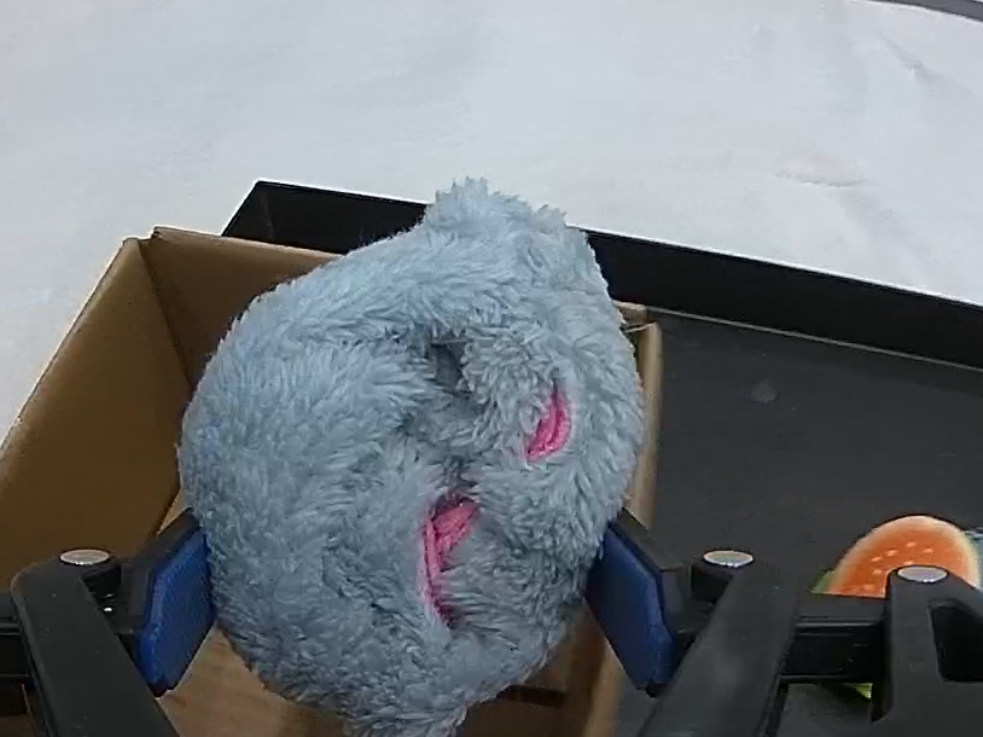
For the grey-blue plush toy, is its width over 3.4 in? Write 1 for yes and 0 for no. Answer: 0
What is the distance between the box at (86, 464) and the grey-blue plush toy at (408, 448), measured point to point? Report lengths in inches. Answer: 6.1 in
